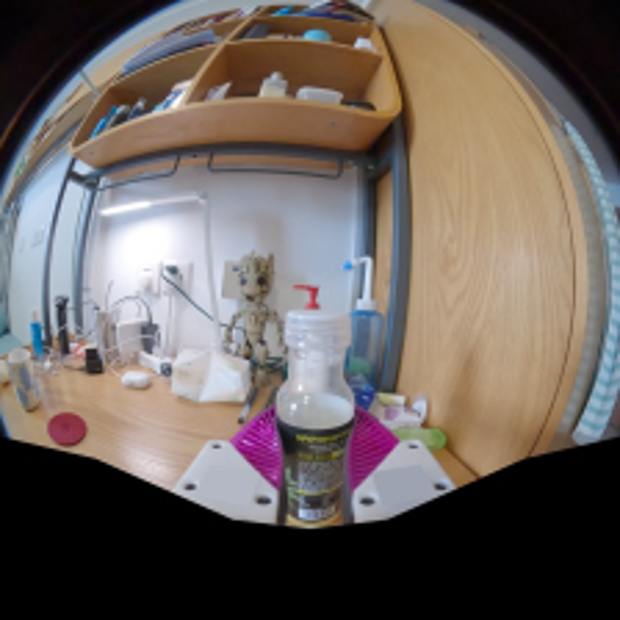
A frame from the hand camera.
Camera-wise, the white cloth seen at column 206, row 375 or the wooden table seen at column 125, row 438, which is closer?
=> wooden table
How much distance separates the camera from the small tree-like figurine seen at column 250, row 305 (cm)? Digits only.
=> 44.8
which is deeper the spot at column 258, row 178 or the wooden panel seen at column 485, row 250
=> spot at column 258, row 178
